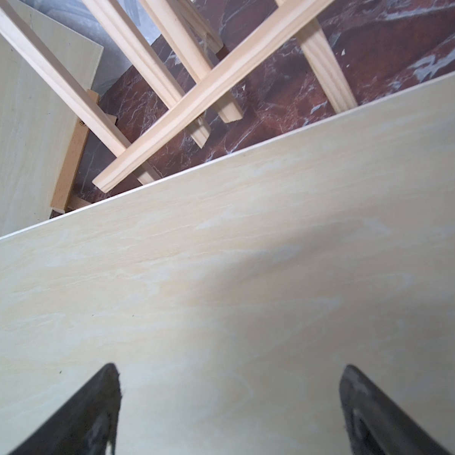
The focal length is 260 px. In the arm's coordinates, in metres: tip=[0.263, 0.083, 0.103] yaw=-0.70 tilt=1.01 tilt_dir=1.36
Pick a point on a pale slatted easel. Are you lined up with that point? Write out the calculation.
Pale slatted easel: at (292, 19)
Spot straight below the gripper: (296, 363)
Offset right in the picture ≈ 0.036 m
Offset up in the picture ≈ 0.167 m
Picture right, in the arm's axes = (cos(yaw), sin(yaw)) = (cos(-0.70), sin(-0.70)) = (0.765, -0.644)
Picture up, in the arm's axes = (-sin(yaw), cos(yaw)) = (0.644, 0.765)
Move = offset right × picture right + offset up × picture up = 0.036 × (0.765, -0.644) + 0.167 × (0.644, 0.765) = (0.135, 0.105) m
New position = tip + move = (0.263, 0.083) + (0.135, 0.105) = (0.398, 0.188) m
Length of the move = √(0.135² + 0.105²) = 0.171 m
Lined up (within 0.02 m)? 0.171 ≥ 0.02, so no
